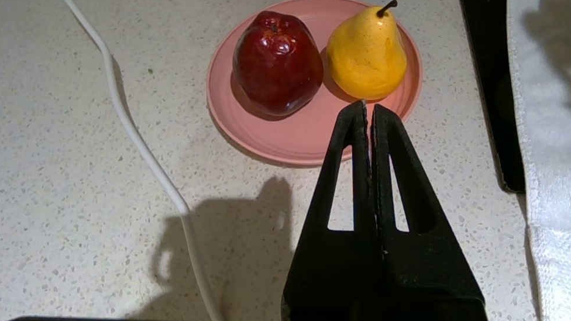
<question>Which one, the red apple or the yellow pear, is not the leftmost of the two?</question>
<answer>The yellow pear.</answer>
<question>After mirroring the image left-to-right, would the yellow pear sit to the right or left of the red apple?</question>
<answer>Left.</answer>
